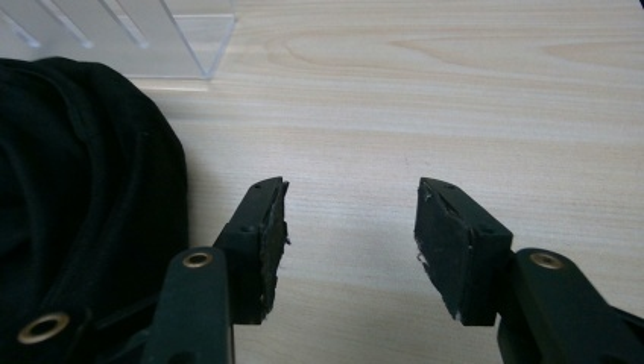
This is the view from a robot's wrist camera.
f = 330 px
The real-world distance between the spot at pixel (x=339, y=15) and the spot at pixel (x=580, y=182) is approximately 175 mm.
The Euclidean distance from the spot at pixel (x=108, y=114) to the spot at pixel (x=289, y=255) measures 99 mm.
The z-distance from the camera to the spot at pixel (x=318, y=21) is 227 mm.
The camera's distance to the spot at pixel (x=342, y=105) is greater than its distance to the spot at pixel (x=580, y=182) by 37 mm.
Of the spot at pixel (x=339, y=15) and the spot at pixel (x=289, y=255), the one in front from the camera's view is the spot at pixel (x=289, y=255).
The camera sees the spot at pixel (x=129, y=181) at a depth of 122 mm.
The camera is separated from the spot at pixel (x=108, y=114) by 139 mm.
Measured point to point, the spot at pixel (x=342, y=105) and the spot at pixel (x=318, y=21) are 79 mm apart.
